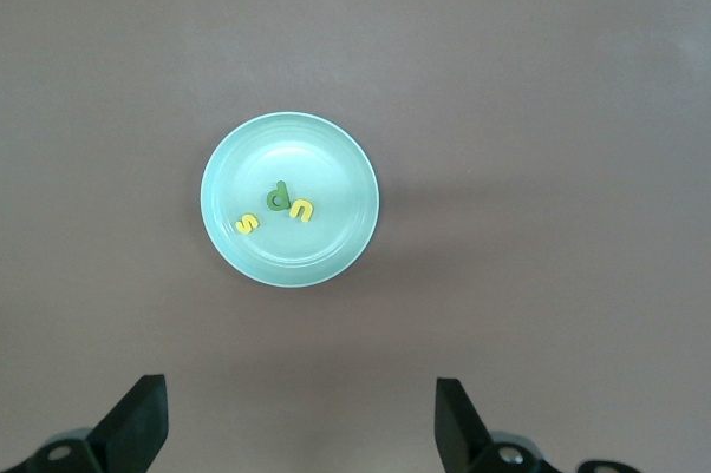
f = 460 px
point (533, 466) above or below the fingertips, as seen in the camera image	Below.
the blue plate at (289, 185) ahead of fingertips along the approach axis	374 millimetres.
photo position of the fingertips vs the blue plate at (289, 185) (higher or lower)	Lower.
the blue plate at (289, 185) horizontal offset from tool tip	39 millimetres to the left.
